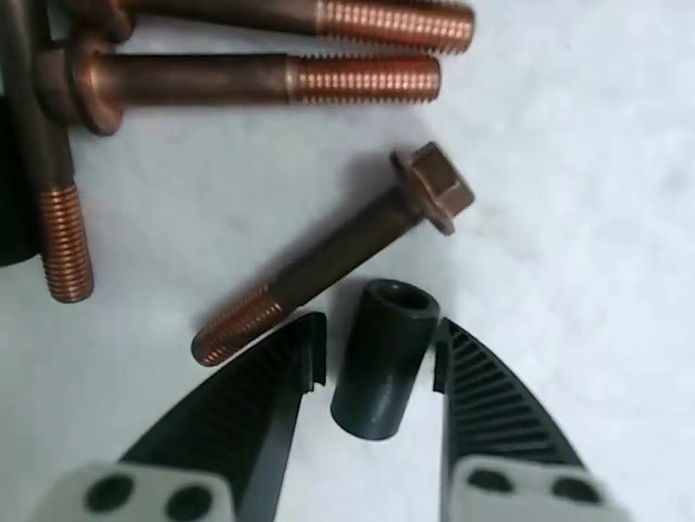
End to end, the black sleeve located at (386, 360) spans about 4.1 centimeters.
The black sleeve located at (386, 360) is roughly 1.9 centimeters across.
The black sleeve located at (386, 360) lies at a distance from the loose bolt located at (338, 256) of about 2.8 centimeters.
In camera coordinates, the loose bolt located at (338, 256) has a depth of 11.6 centimeters.
